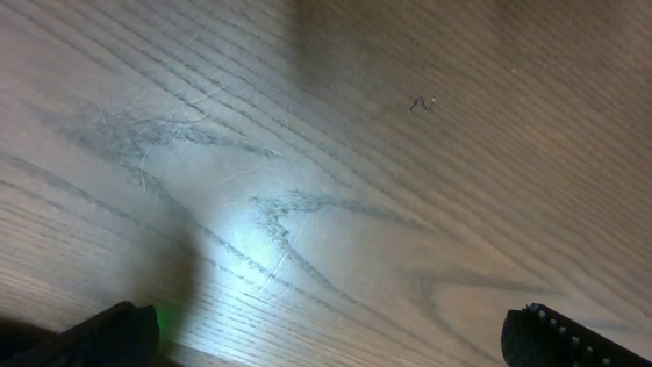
Give me the range from the camera to point <300, 26>.
[A] 0.18 m [B] 0.09 m
[A] 0.18 m
What's the distance from my viewpoint to point <602, 251>?
[A] 0.54 m [B] 0.36 m [C] 0.16 m [D] 0.24 m
[D] 0.24 m
Check which of point <339, 31> and point <88, 189> is farther from the camera.
[A] point <88, 189> [B] point <339, 31>
[A] point <88, 189>
How far away from the viewer does point <493, 90> sit?
[A] 0.19 m [B] 0.11 m
[A] 0.19 m
Where along the depth axis is point <556, 18>, counting from the camera?
[A] 0.18 m [B] 0.07 m [C] 0.11 m
[A] 0.18 m
Looking at this photo, what's the depth of point <496, 231>?
[A] 0.23 m [B] 0.11 m [C] 1.09 m [D] 0.50 m
[A] 0.23 m
